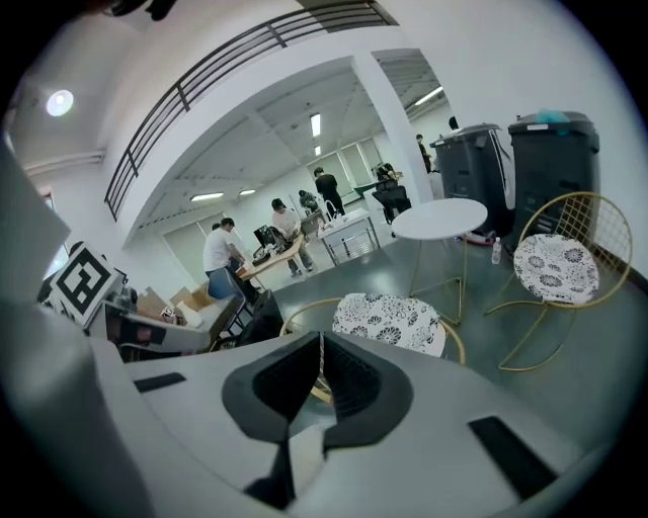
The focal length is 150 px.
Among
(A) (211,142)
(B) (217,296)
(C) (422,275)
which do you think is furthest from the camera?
(A) (211,142)

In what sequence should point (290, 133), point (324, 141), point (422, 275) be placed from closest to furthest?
point (422, 275) < point (290, 133) < point (324, 141)

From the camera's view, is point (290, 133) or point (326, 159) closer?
point (290, 133)

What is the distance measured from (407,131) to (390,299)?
73.80 inches

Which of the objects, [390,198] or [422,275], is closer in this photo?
[422,275]

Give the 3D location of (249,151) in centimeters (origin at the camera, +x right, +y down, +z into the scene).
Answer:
(-167.3, -244.5, 293.5)

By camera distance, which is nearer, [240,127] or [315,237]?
[240,127]

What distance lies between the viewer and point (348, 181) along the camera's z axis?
245.82 inches

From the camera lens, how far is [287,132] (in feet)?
9.780

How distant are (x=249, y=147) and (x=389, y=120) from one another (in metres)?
2.879

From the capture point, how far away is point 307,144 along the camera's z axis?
4.333 meters

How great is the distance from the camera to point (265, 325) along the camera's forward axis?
572 millimetres

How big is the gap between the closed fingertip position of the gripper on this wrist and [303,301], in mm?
1739

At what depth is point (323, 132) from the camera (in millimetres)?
3912

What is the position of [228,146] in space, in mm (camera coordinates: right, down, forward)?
(-1763, -2087, 2243)

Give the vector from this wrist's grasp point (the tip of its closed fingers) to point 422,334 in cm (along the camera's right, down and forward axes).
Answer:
(35.1, 21.3, 32.8)

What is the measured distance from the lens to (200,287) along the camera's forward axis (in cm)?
350.6

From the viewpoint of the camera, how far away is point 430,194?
5.254 ft

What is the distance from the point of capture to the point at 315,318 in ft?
4.695

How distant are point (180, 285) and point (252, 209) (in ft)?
13.194

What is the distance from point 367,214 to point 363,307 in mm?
1453

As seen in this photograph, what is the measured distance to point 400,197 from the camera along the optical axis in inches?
80.10

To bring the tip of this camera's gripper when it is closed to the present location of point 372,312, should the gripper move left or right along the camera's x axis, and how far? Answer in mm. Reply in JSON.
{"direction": "right", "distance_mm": 222}

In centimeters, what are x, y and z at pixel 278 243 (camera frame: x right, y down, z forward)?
(-67.4, -21.1, 234.1)

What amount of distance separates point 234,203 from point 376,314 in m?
7.052

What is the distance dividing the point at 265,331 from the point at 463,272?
1.476 metres

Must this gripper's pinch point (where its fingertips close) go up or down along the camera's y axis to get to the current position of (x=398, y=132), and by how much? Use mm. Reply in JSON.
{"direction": "up", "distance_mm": 1454}
